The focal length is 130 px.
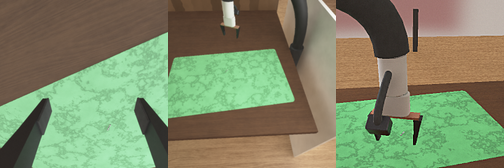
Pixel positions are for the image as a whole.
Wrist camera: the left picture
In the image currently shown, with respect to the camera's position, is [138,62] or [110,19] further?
[138,62]

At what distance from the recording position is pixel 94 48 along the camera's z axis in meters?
0.200

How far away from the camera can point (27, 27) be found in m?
0.192

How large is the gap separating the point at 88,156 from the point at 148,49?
34.4cm

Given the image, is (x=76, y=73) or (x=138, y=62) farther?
(x=76, y=73)

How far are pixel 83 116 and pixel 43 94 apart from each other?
97 mm

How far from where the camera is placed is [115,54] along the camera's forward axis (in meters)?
0.203

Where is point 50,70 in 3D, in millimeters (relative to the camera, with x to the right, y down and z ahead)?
(-57, -23, 230)

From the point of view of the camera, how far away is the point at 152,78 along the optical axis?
220mm

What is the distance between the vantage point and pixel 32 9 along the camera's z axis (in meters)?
0.178

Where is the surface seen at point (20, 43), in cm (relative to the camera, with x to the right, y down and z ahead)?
(-9.7, -6.2, 20.7)

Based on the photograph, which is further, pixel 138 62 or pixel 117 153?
pixel 117 153

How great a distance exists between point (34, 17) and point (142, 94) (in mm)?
218

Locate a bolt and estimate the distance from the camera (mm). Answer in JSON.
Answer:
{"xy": [109, 126], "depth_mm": 297}

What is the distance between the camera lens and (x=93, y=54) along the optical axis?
20.6 cm

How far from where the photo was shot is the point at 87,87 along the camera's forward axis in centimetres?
24.3

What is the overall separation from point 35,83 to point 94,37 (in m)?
0.137

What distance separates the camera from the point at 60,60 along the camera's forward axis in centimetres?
21.7
